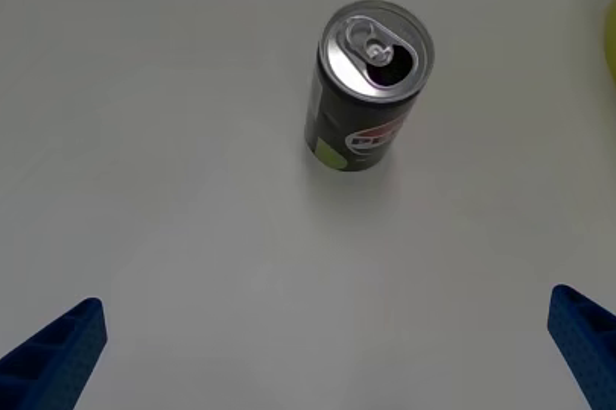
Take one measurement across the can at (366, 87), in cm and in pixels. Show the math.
Physical size ≈ 4.7 cm
Edges: (316, 62), (410, 109)
Apparent size = √((410 − 316)² + (109 − 62)²) = 105 px
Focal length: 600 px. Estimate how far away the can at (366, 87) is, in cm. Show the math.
Depth = focal length × physical size ÷ apparent size = 600 × 4.7 ÷ 105 = 26.9 cm
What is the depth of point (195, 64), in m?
0.358
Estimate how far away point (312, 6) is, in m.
0.384
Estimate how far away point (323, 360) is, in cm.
30.7
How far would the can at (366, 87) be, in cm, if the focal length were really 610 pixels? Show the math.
Depth = focal length × physical size ÷ apparent size = 610 × 4.7 ÷ 105 = 27.3 cm
